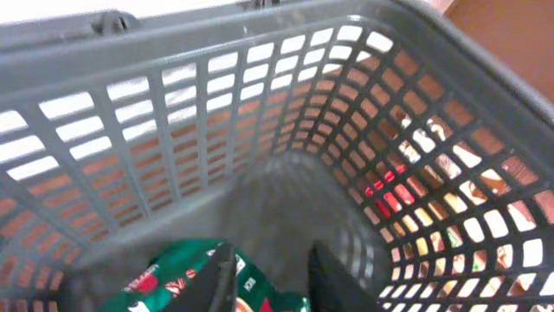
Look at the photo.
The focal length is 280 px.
Projected onto the approach axis, the distance from the fingertips to the basket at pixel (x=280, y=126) comes to 276 millimetres.
To line the gripper up with the basket, it needs to move 3 millimetres right.
